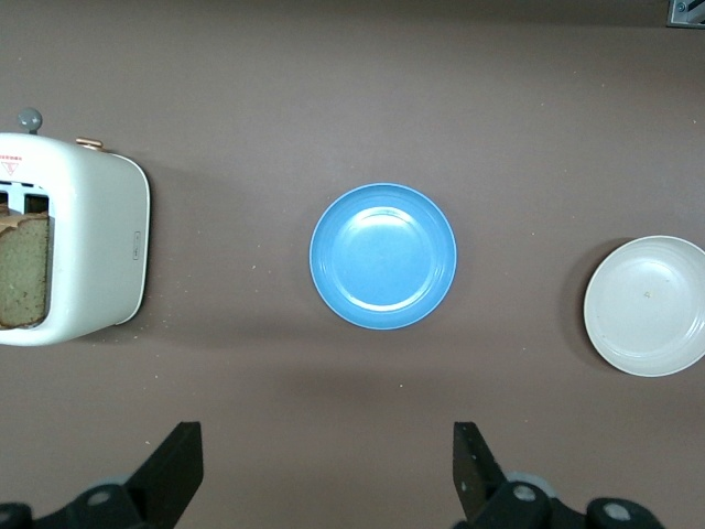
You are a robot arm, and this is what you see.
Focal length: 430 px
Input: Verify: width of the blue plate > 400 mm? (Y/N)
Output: N
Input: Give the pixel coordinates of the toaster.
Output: x=98, y=248
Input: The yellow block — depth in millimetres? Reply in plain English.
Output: I don't see any yellow block in this image.
